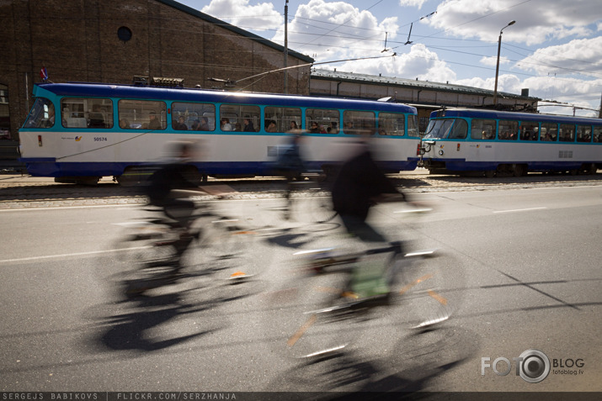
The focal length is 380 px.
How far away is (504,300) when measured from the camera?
432 cm

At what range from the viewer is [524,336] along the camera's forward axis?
11.6ft

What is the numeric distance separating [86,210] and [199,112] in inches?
250

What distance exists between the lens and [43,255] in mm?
5410

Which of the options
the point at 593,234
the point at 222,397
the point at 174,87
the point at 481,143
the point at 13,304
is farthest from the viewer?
the point at 481,143

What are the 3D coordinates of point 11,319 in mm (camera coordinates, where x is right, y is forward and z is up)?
(-2755, 3598, -1129)

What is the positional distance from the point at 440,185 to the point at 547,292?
453 inches

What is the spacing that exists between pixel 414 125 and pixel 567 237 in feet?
35.1

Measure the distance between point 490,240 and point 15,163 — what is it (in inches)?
1020

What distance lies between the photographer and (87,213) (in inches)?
328

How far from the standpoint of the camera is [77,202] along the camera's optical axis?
32.0 feet

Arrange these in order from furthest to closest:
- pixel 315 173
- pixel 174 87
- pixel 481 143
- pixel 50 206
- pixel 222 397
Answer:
1. pixel 481 143
2. pixel 174 87
3. pixel 50 206
4. pixel 315 173
5. pixel 222 397

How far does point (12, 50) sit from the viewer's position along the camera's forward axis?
26.7 meters

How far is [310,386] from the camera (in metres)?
2.78

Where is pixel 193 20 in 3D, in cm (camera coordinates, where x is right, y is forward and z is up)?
(-886, 3111, 1482)

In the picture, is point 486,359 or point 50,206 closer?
point 486,359

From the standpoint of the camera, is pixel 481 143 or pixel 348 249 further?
pixel 481 143

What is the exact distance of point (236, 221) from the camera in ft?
18.6

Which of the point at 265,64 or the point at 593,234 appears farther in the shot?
the point at 265,64

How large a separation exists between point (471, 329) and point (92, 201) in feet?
31.5

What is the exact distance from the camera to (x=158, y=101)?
13.3 metres

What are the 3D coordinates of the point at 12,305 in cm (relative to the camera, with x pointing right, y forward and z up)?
(-295, 387, -108)

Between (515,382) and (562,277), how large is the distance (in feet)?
9.49
